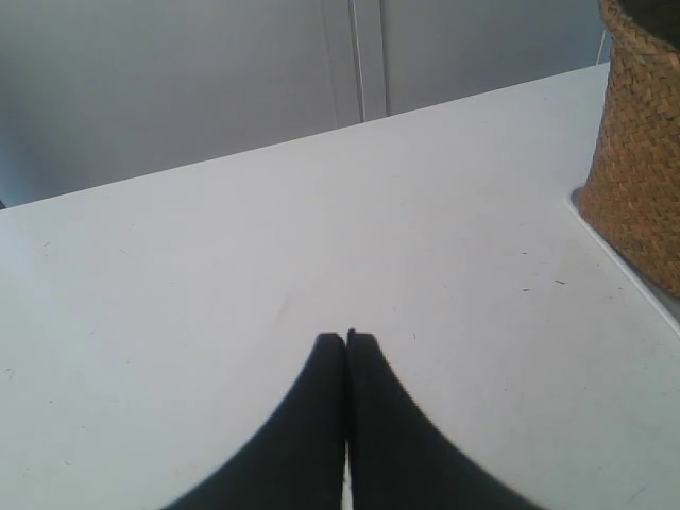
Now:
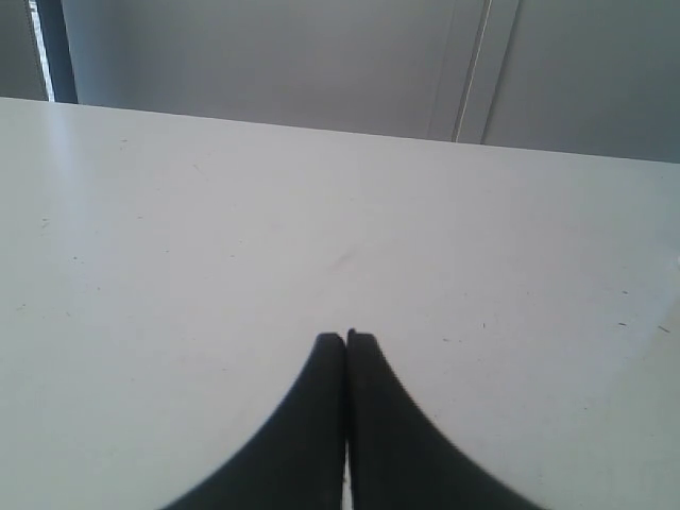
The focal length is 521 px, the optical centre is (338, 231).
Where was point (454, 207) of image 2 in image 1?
[368, 209]
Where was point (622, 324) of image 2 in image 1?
[525, 290]
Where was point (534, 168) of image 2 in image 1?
[431, 128]
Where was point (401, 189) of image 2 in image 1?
[317, 205]
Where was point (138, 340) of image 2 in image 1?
[136, 472]
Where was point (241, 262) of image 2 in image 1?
[198, 352]
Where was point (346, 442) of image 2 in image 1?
on the gripper
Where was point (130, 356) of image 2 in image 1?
[134, 491]
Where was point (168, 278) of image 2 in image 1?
[140, 396]
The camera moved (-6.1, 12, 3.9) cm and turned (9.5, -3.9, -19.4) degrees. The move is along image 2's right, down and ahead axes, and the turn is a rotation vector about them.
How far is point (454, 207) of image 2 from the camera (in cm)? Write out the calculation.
Same point in image 1: (368, 209)
Lens distortion: small
With the camera's turn undone = (368, 209) rotated by (-9.5, 3.9, 19.4) degrees = (395, 312)
Shift in y = 312 − 207 = 105 px
Pixels from centre = 312 − 231 = 81 px
Depth = (focal length × move down − pixels from centre × move ahead) / shift = (521 × 12 − 81 × 3.9) / 105 = (6252 − 315.9) / 105 = 5936.1 / 105 = 56.5 cm
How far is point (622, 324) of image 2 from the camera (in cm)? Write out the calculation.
Same point in image 1: (525, 290)
Lens distortion: small
With the camera's turn undone = (525, 290) rotated by (-9.5, 3.9, 19.4) degrees = (527, 452)
Shift in y = 452 − 324 = 128 px
Pixels from centre = 452 − 231 = 221 px
Depth = (focal length × move down − pixels from centre × move ahead) / shift = (521 × 12 − 221 × 3.9) / 128 = (6252 − 861.9) / 128 = 5390.1 / 128 = 42.1 cm
